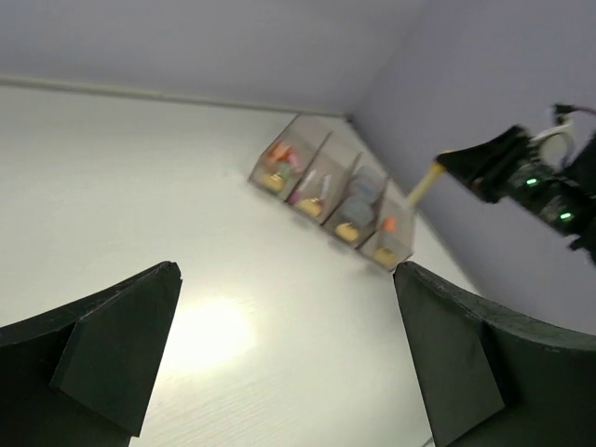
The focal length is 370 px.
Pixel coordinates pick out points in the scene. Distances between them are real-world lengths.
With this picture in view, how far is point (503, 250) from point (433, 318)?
0.788 metres

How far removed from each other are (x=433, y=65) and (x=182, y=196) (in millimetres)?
671

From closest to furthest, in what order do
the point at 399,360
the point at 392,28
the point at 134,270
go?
the point at 134,270
the point at 399,360
the point at 392,28

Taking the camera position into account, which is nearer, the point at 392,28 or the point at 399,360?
the point at 399,360

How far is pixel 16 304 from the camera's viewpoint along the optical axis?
0.363 meters

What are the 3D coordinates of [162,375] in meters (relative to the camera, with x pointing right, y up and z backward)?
(-0.148, -0.158, -0.388)

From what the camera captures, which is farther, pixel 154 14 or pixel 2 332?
pixel 154 14

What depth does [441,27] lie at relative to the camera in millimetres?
833

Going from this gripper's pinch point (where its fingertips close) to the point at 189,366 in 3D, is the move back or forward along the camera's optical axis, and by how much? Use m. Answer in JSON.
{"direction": "forward", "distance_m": 0.257}

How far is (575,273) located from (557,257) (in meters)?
0.041

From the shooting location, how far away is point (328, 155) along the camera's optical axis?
827 mm

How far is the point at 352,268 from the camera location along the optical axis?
64.0cm

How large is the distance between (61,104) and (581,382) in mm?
682

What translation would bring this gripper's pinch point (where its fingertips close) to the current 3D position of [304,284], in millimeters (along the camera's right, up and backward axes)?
(12, -70, -415)

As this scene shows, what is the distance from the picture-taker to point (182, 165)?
23.50 inches

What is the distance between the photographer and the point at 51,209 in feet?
1.451

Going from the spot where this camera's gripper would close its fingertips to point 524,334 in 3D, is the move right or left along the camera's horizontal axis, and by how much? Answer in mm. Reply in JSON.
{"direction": "right", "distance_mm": 50}

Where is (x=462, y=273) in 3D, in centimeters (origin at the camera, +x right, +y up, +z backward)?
(36.1, -10.0, -81.0)

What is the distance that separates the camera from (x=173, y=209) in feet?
1.750

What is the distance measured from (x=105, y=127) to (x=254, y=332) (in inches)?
15.63

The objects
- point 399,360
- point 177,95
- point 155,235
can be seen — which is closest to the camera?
point 155,235

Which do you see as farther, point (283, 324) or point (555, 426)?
point (283, 324)

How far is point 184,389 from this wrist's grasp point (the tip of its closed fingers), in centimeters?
31.1

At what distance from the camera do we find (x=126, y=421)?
10.7cm

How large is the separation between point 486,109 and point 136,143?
70.4 cm

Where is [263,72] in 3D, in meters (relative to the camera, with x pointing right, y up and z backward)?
(-0.082, 0.341, -0.791)

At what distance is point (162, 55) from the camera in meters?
0.652
